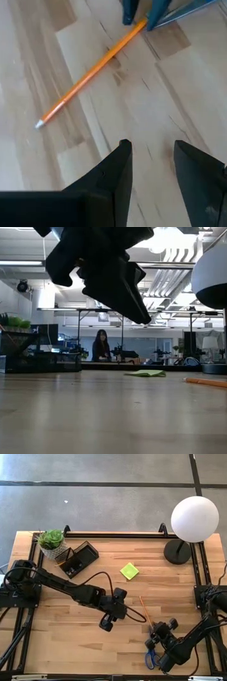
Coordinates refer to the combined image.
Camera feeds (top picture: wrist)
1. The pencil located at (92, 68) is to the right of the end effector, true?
No.
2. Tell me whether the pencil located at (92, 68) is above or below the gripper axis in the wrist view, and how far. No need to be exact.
Looks like 3 centimetres up.
